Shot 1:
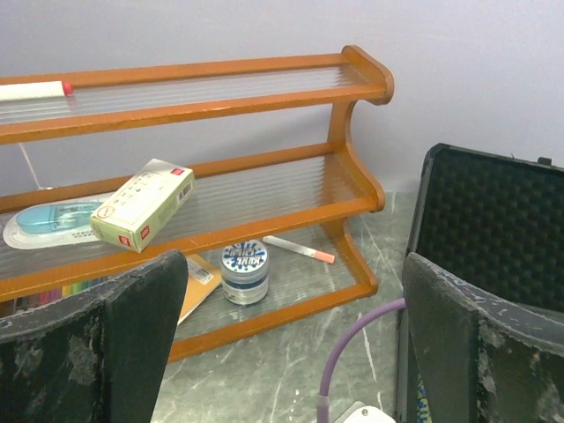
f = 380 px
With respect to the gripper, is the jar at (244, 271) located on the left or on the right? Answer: left
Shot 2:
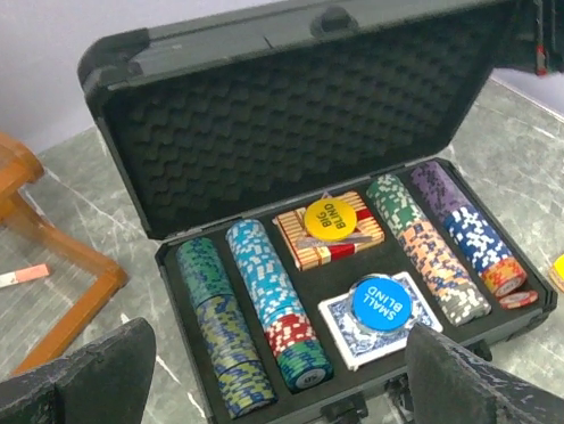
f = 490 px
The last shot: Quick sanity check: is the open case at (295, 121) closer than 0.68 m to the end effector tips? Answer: Yes
